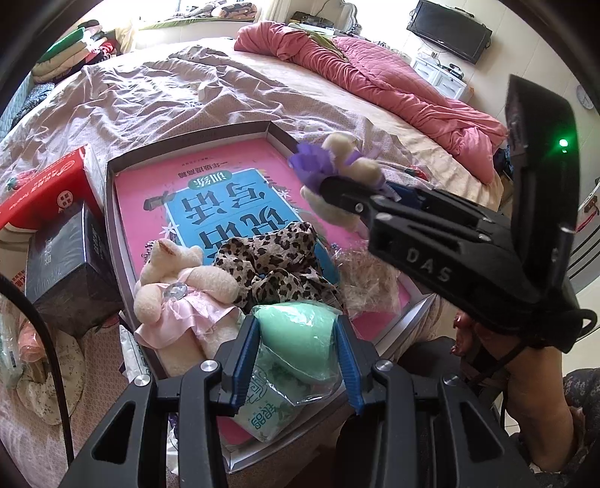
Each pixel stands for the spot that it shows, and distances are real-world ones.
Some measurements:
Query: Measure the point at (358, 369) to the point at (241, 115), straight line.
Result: 38.4cm
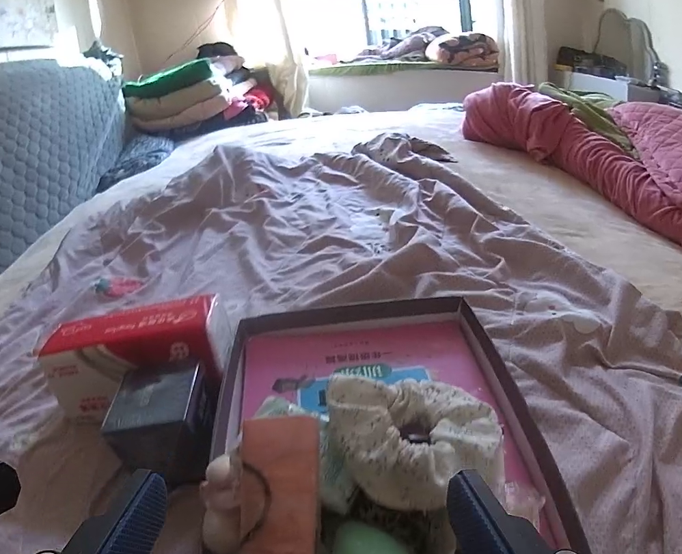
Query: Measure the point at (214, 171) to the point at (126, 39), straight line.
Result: 239.1cm
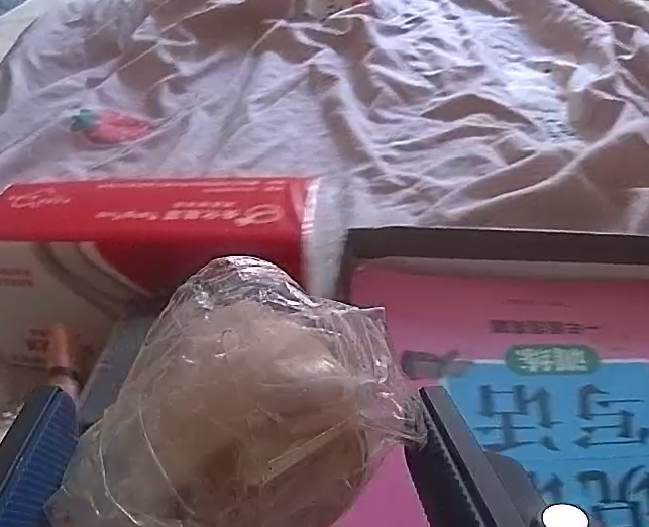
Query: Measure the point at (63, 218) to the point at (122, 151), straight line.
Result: 23.1cm
